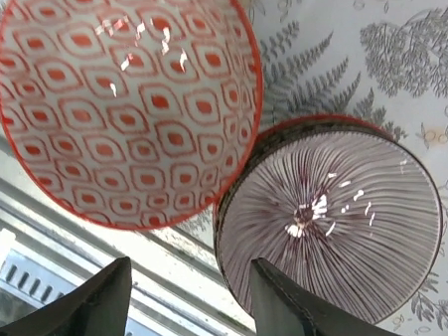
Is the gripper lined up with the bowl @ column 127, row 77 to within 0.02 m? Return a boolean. False
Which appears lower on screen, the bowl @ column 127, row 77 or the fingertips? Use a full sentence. The fingertips are lower in the photo.
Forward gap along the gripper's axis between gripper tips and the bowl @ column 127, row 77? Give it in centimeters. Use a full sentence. For the fingertips to be even with the bowl @ column 127, row 77, the arm must advance 10.6 cm.
